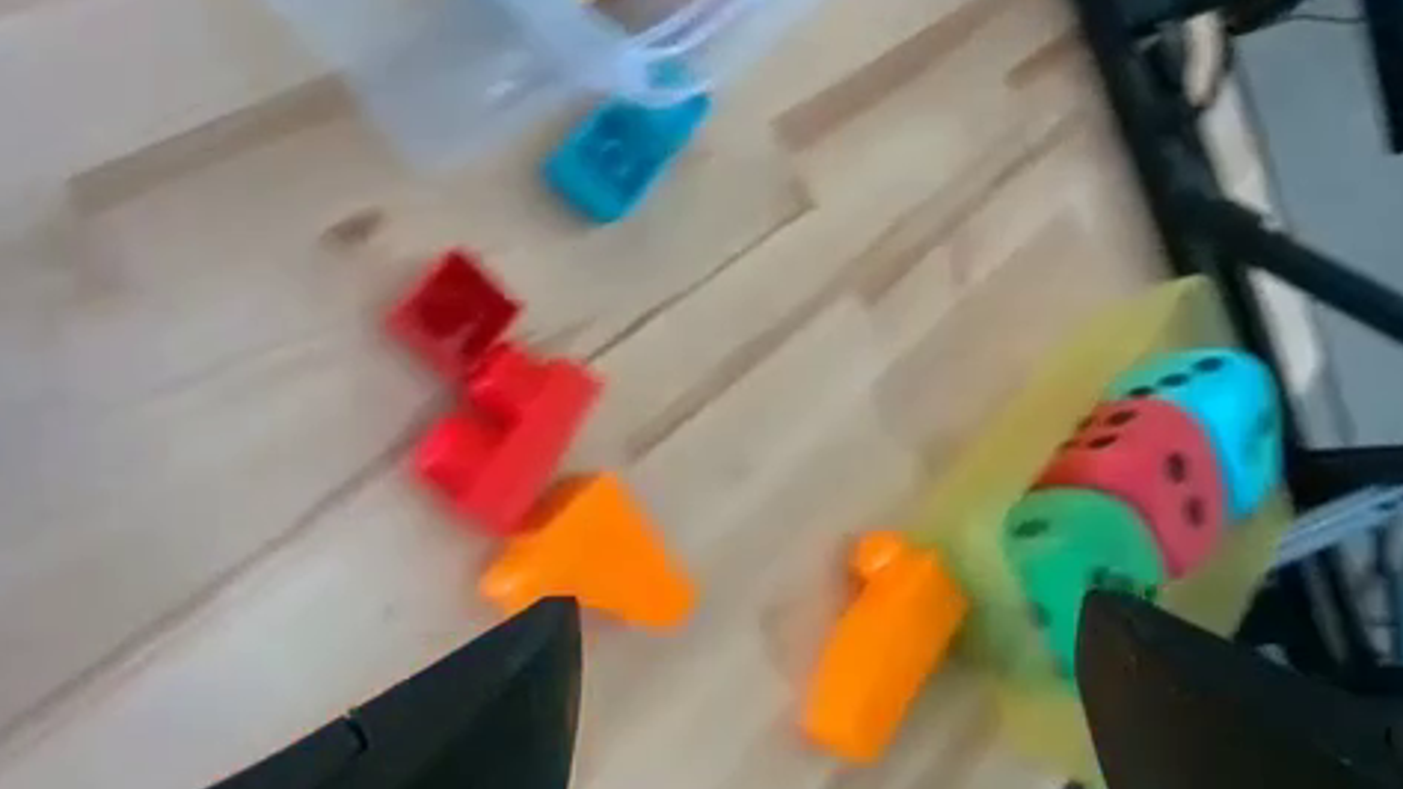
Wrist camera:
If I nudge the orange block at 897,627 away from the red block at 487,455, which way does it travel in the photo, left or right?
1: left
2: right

2: right

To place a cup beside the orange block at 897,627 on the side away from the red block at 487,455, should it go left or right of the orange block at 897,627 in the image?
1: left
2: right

2: right

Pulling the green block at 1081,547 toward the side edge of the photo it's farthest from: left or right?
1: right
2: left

2: left

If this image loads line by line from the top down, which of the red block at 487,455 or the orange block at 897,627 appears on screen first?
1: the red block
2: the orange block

1: the red block

